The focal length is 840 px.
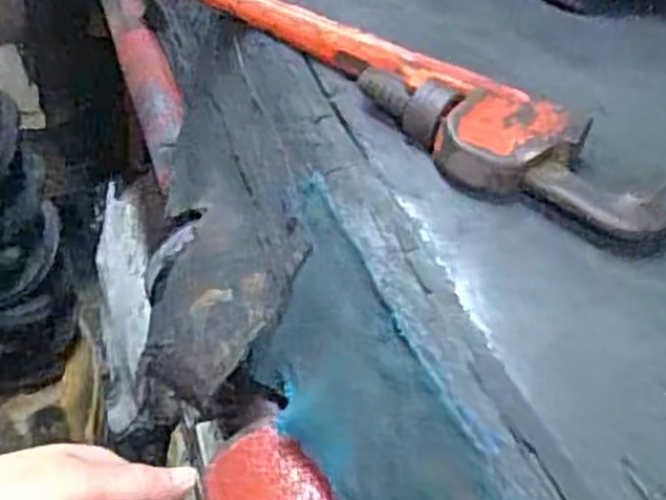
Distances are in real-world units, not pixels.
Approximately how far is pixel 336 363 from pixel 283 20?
0.213m

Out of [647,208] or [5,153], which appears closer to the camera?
[647,208]

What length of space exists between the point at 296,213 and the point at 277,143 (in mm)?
57

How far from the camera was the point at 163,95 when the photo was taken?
2.175ft

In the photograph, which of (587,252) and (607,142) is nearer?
(587,252)

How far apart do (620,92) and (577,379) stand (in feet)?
0.814

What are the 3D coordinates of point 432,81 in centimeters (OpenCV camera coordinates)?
(5.0, -8.4, 42.0)

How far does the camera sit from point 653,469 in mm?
295

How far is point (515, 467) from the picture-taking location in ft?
0.913

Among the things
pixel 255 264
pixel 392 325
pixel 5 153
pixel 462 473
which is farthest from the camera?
pixel 5 153

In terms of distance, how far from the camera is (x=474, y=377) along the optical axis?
308 millimetres

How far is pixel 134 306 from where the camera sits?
3.538 feet

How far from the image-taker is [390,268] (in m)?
0.351

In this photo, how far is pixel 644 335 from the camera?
0.343 meters

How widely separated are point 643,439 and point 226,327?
23.2 cm

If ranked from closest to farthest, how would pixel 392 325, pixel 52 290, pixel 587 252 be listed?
1. pixel 392 325
2. pixel 587 252
3. pixel 52 290

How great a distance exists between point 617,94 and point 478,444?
0.297 m

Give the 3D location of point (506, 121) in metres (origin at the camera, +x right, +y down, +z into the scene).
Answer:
(0.084, -0.062, 0.406)

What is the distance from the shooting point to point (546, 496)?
27.2 cm

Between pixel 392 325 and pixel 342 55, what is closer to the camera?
pixel 392 325

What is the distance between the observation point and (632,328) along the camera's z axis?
1.134 ft

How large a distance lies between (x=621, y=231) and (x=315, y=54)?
0.195m

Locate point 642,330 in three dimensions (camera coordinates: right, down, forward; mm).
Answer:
(128, 33, 345)
